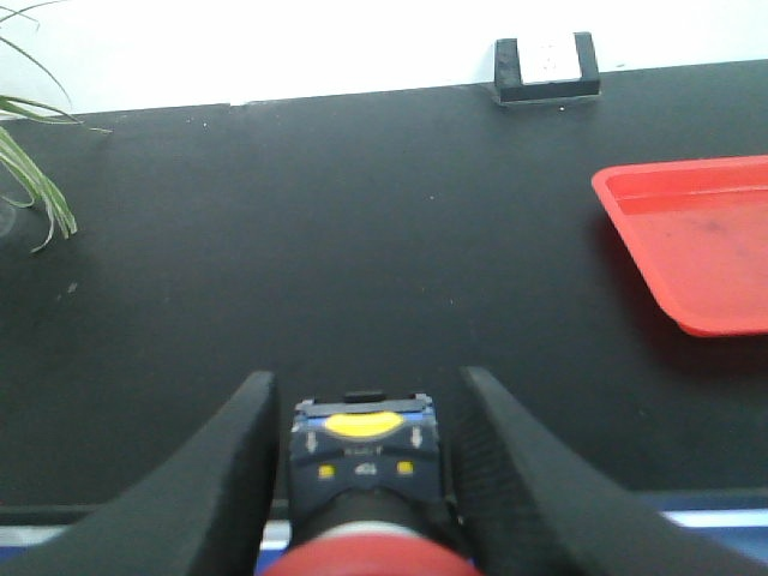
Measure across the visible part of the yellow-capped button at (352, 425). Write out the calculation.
Actual size ≈ 1.5 cm
Edge pixels: (325, 427), (401, 423)
Size in pixels = √((401 - 325)² + (427 - 423)²) = 76 px
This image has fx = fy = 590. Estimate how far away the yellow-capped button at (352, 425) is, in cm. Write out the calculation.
Distance = focal length · actual size / size in pixels = 590 · 1.5 / 76 = 11.6 cm
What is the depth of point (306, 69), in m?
0.984
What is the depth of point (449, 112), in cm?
90.8
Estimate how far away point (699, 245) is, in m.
0.587
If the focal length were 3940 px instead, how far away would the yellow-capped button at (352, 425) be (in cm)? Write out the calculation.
Distance = focal length · actual size / size in pixels = 3940 · 1.5 / 76 = 77.8 cm
